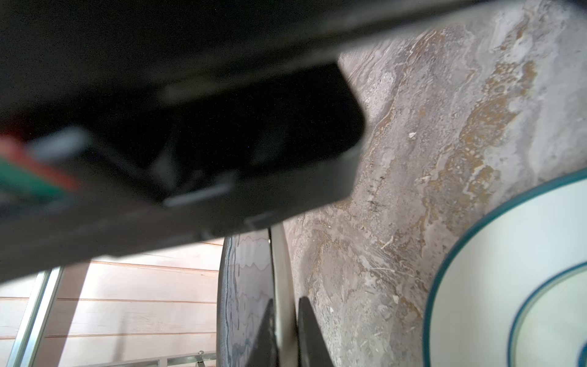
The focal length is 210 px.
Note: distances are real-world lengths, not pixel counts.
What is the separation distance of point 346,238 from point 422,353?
108 millimetres

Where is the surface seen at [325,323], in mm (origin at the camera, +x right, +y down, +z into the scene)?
(43, 146, 236)

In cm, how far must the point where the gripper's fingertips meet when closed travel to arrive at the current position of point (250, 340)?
5.2

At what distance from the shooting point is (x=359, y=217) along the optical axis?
0.225 metres

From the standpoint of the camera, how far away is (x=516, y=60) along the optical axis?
0.138 meters

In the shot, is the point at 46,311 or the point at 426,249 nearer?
the point at 426,249

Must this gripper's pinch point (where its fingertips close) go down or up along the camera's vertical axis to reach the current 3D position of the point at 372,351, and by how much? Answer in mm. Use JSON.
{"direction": "down", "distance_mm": 85}

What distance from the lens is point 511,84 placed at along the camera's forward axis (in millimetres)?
138

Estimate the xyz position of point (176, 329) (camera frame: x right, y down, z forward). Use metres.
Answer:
(-0.273, 0.325, 0.504)

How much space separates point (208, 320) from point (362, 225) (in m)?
0.513

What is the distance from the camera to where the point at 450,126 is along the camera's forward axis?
16.5 centimetres

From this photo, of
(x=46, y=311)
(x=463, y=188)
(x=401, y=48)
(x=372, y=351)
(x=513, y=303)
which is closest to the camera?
(x=513, y=303)

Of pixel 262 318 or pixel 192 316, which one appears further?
pixel 192 316

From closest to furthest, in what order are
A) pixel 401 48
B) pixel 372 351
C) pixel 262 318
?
pixel 262 318 → pixel 372 351 → pixel 401 48

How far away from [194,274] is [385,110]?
1.790 ft

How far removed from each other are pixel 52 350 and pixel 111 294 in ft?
0.406

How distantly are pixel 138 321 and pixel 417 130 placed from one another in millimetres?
640

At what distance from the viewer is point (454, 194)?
0.153 meters

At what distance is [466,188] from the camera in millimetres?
147

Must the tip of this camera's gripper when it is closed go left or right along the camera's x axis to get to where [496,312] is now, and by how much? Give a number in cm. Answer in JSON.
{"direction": "right", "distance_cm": 12.1}

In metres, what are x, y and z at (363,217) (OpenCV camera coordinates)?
(0.081, 0.030, 0.221)

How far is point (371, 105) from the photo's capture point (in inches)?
9.61

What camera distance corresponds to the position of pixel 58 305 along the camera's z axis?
419 millimetres

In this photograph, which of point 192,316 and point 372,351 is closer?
point 372,351

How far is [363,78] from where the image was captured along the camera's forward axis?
0.873ft

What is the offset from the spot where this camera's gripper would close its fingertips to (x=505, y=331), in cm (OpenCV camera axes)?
(12.2, 2.5, 2.0)

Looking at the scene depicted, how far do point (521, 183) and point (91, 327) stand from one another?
2.303ft
